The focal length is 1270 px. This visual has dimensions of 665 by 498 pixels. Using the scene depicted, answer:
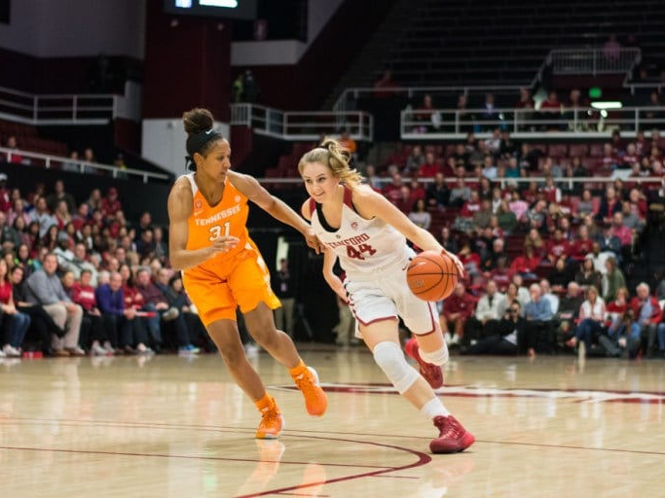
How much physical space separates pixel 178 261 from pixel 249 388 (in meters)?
0.93

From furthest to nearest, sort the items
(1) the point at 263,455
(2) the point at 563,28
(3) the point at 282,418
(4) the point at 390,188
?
(2) the point at 563,28
(4) the point at 390,188
(3) the point at 282,418
(1) the point at 263,455

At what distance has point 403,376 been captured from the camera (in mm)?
6690

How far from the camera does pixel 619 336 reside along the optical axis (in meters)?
18.8

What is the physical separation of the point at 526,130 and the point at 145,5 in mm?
9118

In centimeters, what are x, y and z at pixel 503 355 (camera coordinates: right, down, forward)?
(261, 163, 1933)

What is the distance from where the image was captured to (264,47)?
29821 millimetres

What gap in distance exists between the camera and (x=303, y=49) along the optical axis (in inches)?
1181

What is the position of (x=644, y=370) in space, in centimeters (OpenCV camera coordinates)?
(380, 148, 1543)

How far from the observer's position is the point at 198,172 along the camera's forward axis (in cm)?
721

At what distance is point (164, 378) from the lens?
42.3 ft

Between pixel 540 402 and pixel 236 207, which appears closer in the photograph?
pixel 236 207

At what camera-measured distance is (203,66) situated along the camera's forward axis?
26.4 meters

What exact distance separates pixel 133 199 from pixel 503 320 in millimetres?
7584

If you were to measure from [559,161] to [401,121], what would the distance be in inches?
151

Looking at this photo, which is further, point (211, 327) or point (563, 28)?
point (563, 28)

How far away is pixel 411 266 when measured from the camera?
6.76m

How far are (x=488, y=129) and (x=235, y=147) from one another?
5394 mm

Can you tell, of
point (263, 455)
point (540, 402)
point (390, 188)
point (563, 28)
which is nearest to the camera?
point (263, 455)

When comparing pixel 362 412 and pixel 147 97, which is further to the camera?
pixel 147 97

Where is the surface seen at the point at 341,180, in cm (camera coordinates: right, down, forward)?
(5, -38, 698)

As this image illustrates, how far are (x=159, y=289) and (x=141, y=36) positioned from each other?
37.4 ft

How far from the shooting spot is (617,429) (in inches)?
306
